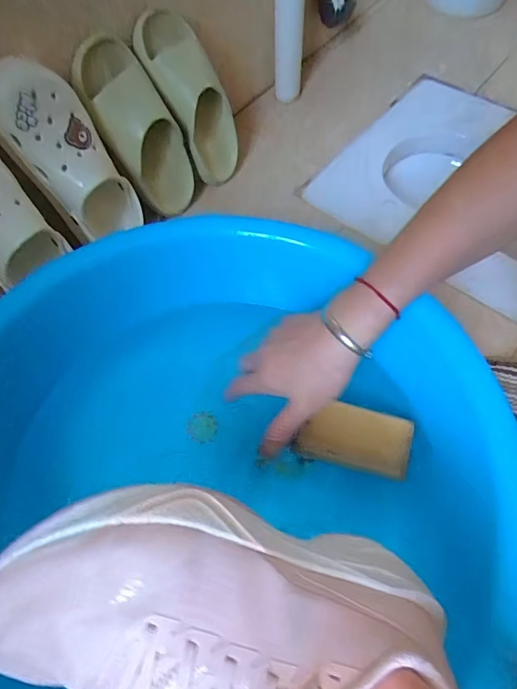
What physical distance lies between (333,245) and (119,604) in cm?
35.7

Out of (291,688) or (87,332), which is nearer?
(291,688)

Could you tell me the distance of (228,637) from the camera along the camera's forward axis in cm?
20.8

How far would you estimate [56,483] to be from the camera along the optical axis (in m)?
0.440

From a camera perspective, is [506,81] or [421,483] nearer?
[421,483]

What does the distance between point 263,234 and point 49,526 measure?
1.079 ft

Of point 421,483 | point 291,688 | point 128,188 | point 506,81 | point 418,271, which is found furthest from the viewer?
point 506,81

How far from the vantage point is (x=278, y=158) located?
771 millimetres

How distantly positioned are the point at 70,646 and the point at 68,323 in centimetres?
32.9

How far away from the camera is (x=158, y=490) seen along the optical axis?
24.7cm

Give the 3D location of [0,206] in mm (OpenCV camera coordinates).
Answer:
(-280, -150, 477)

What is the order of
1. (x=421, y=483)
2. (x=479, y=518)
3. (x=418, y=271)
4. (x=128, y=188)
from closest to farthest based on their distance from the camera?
(x=418, y=271) → (x=479, y=518) → (x=421, y=483) → (x=128, y=188)

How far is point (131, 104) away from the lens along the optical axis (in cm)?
57.5

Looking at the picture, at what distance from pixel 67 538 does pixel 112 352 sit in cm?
29.5

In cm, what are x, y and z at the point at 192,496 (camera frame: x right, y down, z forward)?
(-3.8, 8.7, 25.2)

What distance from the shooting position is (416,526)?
399 mm

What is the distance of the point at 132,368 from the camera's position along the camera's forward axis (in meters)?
0.502

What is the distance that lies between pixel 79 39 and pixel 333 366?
50.5cm

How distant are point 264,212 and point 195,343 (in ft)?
1.152

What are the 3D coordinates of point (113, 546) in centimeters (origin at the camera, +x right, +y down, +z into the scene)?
(-7.3, 10.1, 22.1)

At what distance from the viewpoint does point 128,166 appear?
599 millimetres

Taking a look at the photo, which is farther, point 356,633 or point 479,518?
point 479,518

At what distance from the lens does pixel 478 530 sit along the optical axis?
0.363 m
